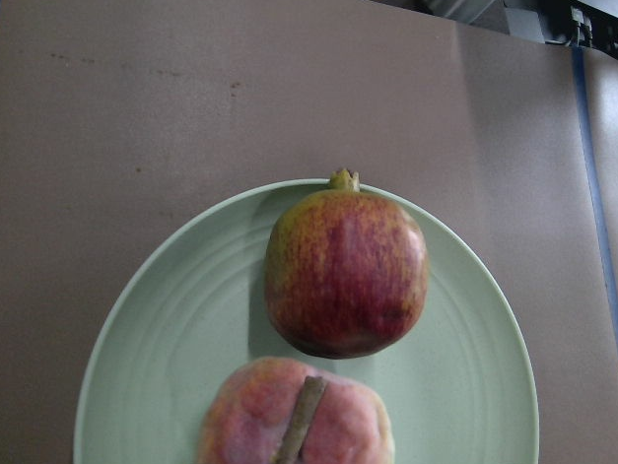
### Report the depth value at the spot at pixel (103,232). Answer in cm.
22.1

### Is the spot at pixel (524,267) more remote from the camera than the pale pink-cream fruit @ (250,430)?
Yes.

### Does the camera see the pale green plate @ (467,371) from a shorter distance than the spot at pixel (1,268)?
No.

### What's the distance from my viewpoint to the spot at pixel (418,380) in cm?
25.2

### Between the spot at pixel (278,12) and the spot at pixel (240,449), which is at greater depth?
spot at pixel (278,12)

### What is the depth value of the spot at pixel (322,346) in cm?
19.1

